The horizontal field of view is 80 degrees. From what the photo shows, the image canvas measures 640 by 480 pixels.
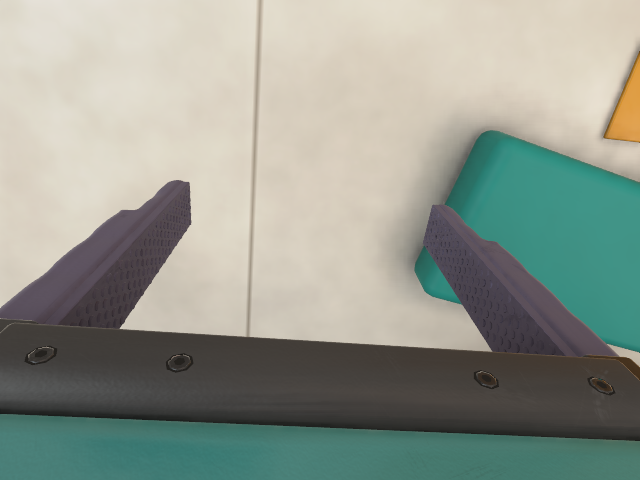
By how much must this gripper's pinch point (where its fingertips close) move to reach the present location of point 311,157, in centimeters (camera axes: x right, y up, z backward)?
(-0.3, 5.8, -12.5)

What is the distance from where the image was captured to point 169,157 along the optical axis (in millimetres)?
328

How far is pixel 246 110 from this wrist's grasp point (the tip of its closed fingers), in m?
0.151

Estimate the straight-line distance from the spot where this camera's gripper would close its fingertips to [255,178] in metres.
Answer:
0.147

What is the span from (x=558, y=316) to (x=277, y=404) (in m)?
0.097

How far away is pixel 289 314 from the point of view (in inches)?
15.91

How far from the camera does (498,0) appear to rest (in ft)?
0.939

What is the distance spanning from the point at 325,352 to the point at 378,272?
12.40 inches

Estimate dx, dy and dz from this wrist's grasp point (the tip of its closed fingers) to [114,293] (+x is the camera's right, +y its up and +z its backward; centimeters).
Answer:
(-6.1, -3.1, 8.7)

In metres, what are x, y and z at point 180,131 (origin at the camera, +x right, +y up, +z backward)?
(-0.117, 0.091, -0.319)

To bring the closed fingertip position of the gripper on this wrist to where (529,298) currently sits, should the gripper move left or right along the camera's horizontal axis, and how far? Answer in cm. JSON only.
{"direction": "right", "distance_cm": 7.3}

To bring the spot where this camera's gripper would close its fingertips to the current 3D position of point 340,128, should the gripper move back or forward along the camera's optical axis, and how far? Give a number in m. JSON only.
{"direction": "forward", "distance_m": 0.115}

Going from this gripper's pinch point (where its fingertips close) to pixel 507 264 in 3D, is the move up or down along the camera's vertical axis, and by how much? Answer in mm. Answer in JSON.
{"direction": "down", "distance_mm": 24}

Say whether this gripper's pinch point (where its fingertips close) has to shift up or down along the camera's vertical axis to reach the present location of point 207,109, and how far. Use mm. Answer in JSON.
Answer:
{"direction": "up", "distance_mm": 93}

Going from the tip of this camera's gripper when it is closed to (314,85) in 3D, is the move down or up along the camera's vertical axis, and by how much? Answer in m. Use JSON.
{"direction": "up", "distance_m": 0.110}

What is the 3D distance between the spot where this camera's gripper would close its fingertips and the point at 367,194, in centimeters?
15.2

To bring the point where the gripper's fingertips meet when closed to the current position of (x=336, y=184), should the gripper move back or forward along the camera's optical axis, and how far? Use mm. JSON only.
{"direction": "forward", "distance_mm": 136}

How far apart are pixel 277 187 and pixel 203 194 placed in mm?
67

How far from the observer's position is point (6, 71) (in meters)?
0.294

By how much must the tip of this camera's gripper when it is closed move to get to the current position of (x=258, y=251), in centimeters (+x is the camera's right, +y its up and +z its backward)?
(-5.5, -2.5, -16.3)
